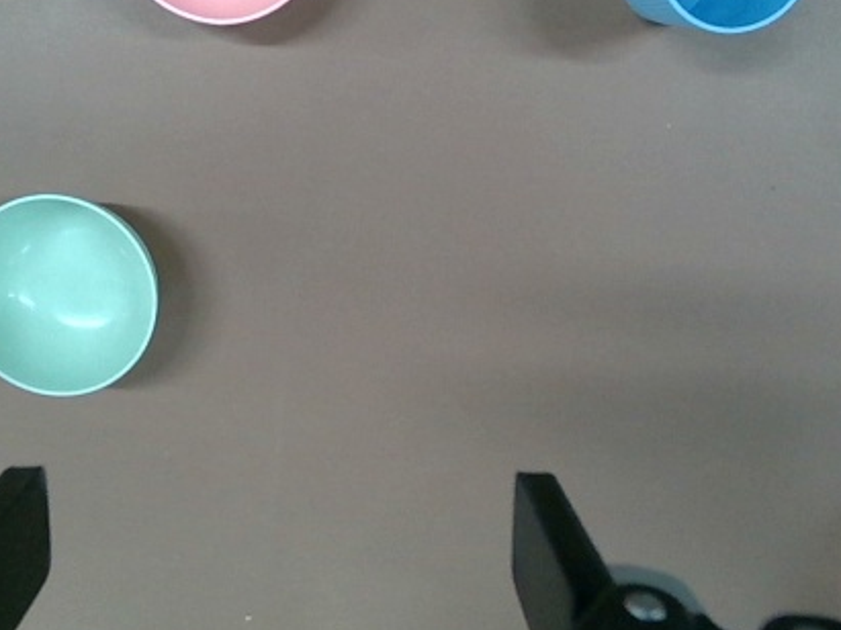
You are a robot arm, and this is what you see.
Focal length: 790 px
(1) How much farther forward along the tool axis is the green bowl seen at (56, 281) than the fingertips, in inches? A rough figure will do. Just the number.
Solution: 16
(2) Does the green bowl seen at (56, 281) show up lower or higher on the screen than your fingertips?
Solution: higher
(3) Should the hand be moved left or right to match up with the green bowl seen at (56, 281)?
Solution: left
